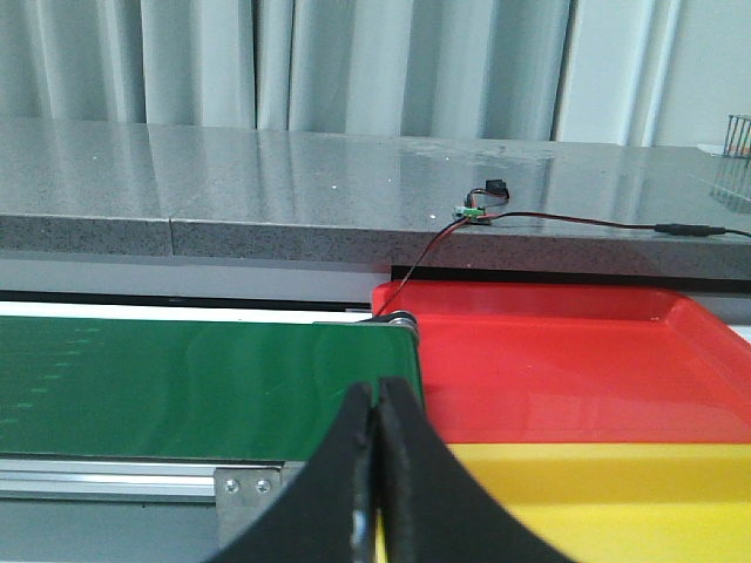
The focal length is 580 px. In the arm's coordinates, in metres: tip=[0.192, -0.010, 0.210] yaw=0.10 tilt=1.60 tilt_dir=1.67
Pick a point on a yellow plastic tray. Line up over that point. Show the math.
Yellow plastic tray: at (611, 503)
Where the gripper would land: below the image
Error right in the image ~ 0.145 m
Error up in the image ~ 0.193 m
Image right, in the arm's axes = (cos(yaw), sin(yaw)) = (cos(0.10), sin(0.10)) = (0.995, 0.100)
Image up, in the arm's axes = (-sin(yaw), cos(yaw)) = (-0.100, 0.995)
Move = error right * image right + error up * image up = 0.145 * (0.995, 0.100) + 0.193 * (-0.100, 0.995) = (0.125, 0.207) m
Goal = tip + move = (0.192, -0.010) + (0.125, 0.207) = (0.317, 0.197) m
Length of the move = sqrt(0.125**2 + 0.207**2) = 0.242 m
Lined up before the move (within 0.02 m)? 0.242 >= 0.02, so no
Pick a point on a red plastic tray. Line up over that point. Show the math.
Red plastic tray: at (528, 363)
Where the gripper would land: below the image
Error right in the image ~ 0.136 m
Error up in the image ~ 0.366 m
Image right, in the arm's axes = (cos(yaw), sin(yaw)) = (cos(0.10), sin(0.10)) = (0.995, 0.100)
Image up, in the arm's axes = (-sin(yaw), cos(yaw)) = (-0.100, 0.995)
Move = error right * image right + error up * image up = 0.136 * (0.995, 0.100) + 0.366 * (-0.100, 0.995) = (0.099, 0.378) m
Goal = tip + move = (0.192, -0.010) + (0.099, 0.378) = (0.291, 0.368) m
Length of the move = sqrt(0.099**2 + 0.378**2) = 0.391 m
Lined up before the move (within 0.02 m)? 0.391 >= 0.02, so no
